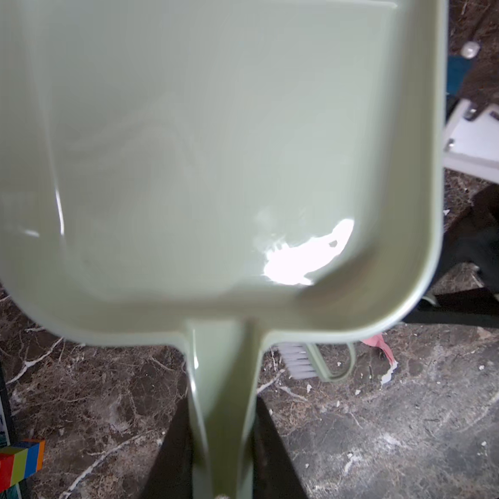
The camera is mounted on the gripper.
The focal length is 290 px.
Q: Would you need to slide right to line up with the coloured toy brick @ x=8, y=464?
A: no
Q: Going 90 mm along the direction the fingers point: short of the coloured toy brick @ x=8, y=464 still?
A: yes
